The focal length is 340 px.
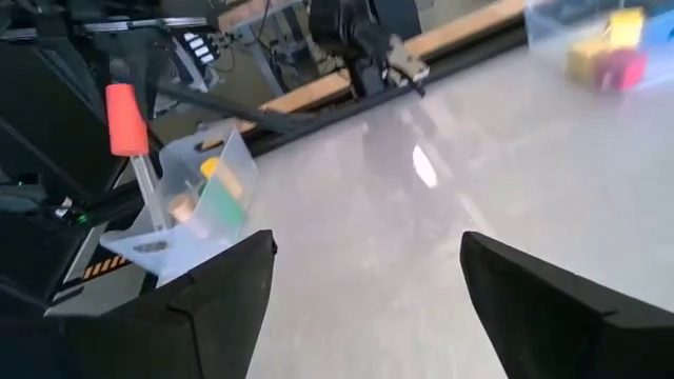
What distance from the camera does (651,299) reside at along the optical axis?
23.0cm

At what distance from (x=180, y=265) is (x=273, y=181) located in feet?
0.556

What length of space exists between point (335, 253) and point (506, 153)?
216 mm

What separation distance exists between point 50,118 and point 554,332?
10.125 ft

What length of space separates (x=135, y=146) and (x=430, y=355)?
0.994 ft

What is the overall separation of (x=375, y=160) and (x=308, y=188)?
9.8 cm

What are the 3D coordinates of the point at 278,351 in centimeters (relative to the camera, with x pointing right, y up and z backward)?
(-5.2, -14.9, -30.9)

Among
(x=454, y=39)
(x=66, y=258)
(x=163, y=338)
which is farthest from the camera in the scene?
(x=66, y=258)

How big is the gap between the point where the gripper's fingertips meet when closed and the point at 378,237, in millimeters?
254

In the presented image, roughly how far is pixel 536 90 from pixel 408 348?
13.99 inches

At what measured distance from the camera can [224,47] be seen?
6.077 feet

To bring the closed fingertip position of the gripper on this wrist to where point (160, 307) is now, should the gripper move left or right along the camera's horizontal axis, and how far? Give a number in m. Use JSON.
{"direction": "left", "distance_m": 0.041}

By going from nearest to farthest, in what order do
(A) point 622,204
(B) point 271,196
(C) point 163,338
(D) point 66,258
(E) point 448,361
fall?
(C) point 163,338
(E) point 448,361
(A) point 622,204
(B) point 271,196
(D) point 66,258

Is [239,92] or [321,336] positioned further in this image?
[239,92]

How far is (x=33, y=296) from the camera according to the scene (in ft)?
5.874

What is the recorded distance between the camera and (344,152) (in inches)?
19.31

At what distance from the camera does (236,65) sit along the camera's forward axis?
6.686 feet

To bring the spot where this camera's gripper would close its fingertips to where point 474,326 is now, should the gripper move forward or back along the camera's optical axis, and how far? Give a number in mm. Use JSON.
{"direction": "forward", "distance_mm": 152}

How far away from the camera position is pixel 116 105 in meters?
0.296

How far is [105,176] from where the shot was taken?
8.866 ft

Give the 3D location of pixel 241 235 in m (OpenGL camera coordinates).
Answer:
(-0.123, -0.062, -0.444)

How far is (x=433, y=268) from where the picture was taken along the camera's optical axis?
0.308 m

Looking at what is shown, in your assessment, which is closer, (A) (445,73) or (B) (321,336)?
(B) (321,336)

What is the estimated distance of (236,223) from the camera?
443 mm

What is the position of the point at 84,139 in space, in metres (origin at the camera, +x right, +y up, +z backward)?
(-1.915, 0.368, -2.570)

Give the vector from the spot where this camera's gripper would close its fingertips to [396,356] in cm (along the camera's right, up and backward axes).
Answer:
(3.7, -11.5, -15.8)

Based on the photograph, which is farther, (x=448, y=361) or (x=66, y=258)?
(x=66, y=258)
